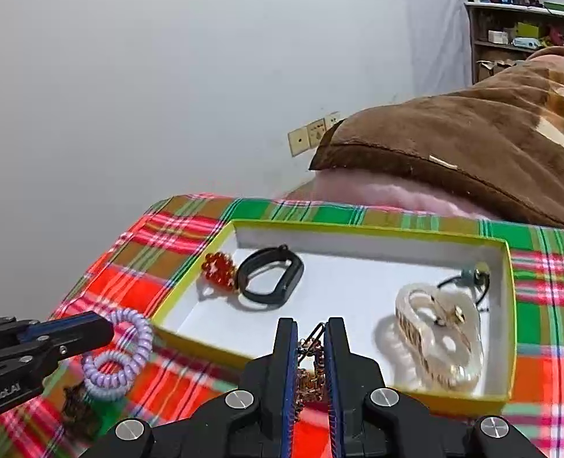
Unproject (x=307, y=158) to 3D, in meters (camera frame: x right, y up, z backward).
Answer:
(0.092, 0.259, -1.295)

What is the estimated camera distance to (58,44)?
2.124ft

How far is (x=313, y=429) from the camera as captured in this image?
20.7 centimetres

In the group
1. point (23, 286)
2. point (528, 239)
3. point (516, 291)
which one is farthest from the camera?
point (23, 286)

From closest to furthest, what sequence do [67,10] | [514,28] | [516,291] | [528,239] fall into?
1. [516,291]
2. [528,239]
3. [67,10]
4. [514,28]

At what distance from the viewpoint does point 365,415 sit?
74mm

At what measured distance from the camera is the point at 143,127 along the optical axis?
2.890 ft

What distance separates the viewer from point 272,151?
118.5 cm

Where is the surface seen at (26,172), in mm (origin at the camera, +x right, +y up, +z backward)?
(-638, 145, -708)

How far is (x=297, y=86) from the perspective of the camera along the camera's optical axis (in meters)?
1.152

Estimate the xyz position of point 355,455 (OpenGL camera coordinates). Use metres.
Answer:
(0.015, -0.048, -0.063)

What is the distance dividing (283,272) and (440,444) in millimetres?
283

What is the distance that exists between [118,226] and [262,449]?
97.4 centimetres

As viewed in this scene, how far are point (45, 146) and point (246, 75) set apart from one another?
617 millimetres

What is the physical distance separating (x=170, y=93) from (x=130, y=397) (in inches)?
32.94

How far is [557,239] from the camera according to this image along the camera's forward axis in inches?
10.87

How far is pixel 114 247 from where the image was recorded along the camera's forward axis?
45.4 centimetres

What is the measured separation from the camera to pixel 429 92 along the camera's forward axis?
164.6 centimetres

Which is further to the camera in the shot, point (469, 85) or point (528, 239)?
point (469, 85)

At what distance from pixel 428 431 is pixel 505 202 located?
1.254 ft

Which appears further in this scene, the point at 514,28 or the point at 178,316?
the point at 514,28

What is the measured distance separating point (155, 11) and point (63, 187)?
0.514 meters

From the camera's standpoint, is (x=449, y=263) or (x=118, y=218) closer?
(x=449, y=263)
